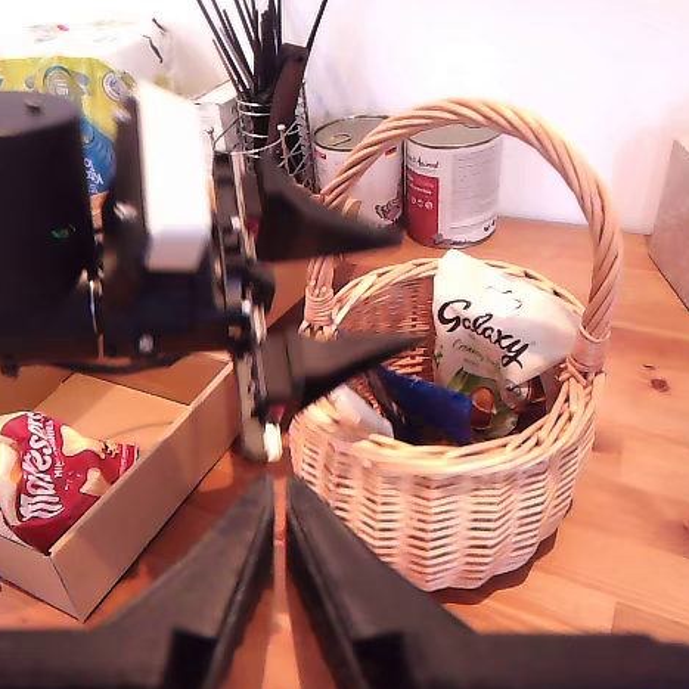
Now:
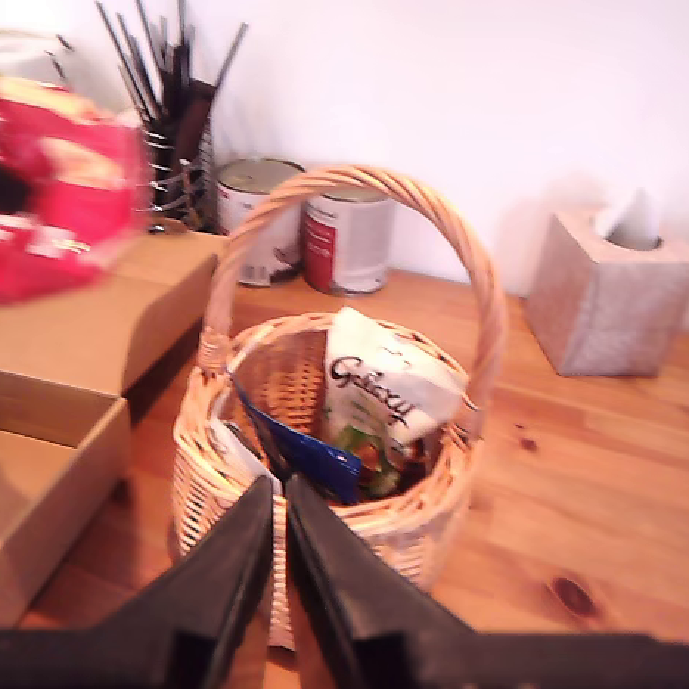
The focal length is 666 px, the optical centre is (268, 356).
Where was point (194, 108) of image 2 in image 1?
[286, 72]
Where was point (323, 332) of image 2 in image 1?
[429, 278]
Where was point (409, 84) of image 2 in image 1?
[508, 18]
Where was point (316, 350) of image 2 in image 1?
[423, 297]
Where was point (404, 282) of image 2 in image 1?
[516, 229]
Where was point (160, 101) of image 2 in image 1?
[252, 70]
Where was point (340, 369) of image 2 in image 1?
[448, 313]
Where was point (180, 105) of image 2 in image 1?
[273, 71]
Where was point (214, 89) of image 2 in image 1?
[305, 50]
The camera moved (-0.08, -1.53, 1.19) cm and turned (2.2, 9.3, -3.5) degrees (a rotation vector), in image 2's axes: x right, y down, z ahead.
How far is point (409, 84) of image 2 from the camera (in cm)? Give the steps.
Match in image 1: (508, 18)
Lens distortion: small
With the camera's turn undone = (508, 18) rotated by (-2.2, -9.3, 3.5) degrees = (406, 75)
Parallax in y = 75 - 84 = -9 px, too small to triangulate
Depth by eye: about 71.2 cm
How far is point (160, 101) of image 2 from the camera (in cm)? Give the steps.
Match in image 1: (252, 70)
Lens distortion: small
With the camera's turn undone = (252, 70) rotated by (-2.2, -9.3, 3.5) degrees = (161, 92)
Parallax in y = 92 - 101 = -9 px, too small to triangulate
Depth by eye: about 77.5 cm
